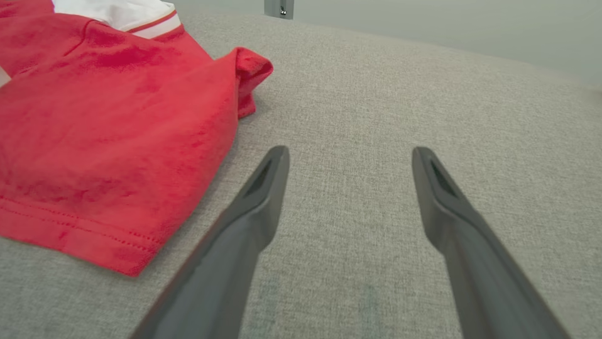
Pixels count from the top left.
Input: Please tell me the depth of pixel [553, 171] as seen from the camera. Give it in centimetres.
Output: 19.8 centimetres.
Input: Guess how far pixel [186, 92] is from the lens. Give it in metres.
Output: 0.188 metres.
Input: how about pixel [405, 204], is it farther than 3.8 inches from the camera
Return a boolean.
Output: True
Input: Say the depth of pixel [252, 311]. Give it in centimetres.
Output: 14.4 centimetres.
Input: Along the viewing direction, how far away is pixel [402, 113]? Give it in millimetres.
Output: 230 millimetres.
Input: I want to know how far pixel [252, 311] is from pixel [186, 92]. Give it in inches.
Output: 4.9 inches.
